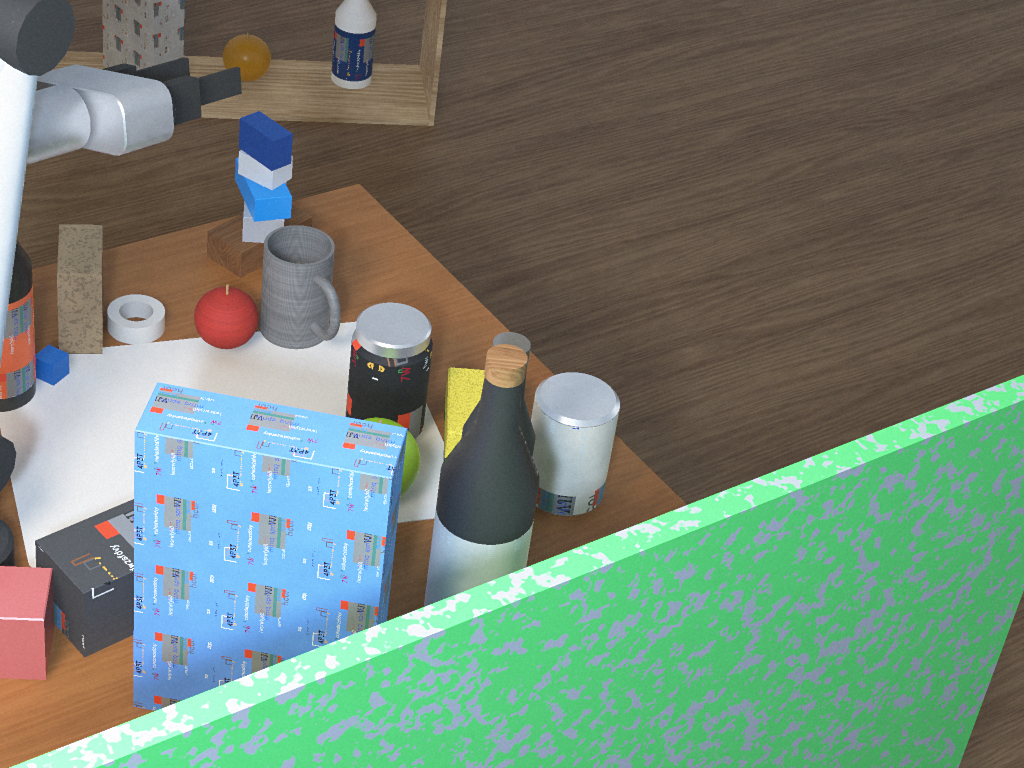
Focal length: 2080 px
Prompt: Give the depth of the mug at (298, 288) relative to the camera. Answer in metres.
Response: That's 1.93 metres.

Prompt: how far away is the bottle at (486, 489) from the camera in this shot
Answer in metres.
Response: Somewhere near 1.55 metres.

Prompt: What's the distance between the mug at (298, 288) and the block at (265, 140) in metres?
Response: Around 0.16 metres, point to point.

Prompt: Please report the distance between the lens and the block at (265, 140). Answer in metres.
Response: It's about 2.00 metres away.

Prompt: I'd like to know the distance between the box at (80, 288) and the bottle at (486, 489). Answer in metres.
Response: 0.53 metres or so.

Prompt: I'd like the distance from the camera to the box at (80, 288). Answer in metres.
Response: The box at (80, 288) sits about 1.89 metres away.

